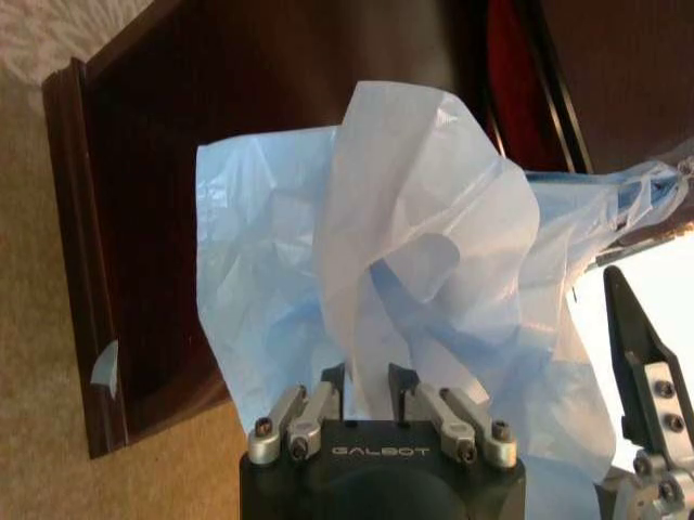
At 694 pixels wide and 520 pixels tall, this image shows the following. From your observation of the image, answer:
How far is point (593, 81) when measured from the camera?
1.069ft

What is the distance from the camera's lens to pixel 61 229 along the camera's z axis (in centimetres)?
50.7

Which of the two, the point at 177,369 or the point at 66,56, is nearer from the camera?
the point at 177,369

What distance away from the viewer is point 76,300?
19.51 inches

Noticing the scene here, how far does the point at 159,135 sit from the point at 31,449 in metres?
0.337

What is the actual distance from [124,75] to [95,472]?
0.425 meters

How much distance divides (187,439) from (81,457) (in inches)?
7.21

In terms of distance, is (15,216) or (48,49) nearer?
(15,216)

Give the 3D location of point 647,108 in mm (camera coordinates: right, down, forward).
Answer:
(264, -103, 313)

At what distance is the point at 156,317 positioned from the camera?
49.0 cm

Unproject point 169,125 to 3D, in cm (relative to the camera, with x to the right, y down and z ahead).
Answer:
(-26.3, -15.0, 50.6)

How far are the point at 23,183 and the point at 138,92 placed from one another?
175mm

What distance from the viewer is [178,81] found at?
1.633ft

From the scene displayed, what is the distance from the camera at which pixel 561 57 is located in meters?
0.335

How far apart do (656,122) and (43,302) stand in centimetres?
71.4

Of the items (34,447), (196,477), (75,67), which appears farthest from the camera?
(196,477)

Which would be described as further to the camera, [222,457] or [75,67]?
[222,457]

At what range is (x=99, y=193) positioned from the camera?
0.498 metres

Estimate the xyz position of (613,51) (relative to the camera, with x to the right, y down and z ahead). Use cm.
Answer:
(23.9, -14.5, 32.1)

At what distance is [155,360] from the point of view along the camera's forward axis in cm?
48.3

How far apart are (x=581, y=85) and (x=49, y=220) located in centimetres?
67.3

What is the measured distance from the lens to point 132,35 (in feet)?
1.634

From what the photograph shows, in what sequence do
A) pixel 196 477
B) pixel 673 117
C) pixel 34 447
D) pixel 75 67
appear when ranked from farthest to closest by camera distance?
pixel 196 477, pixel 75 67, pixel 34 447, pixel 673 117
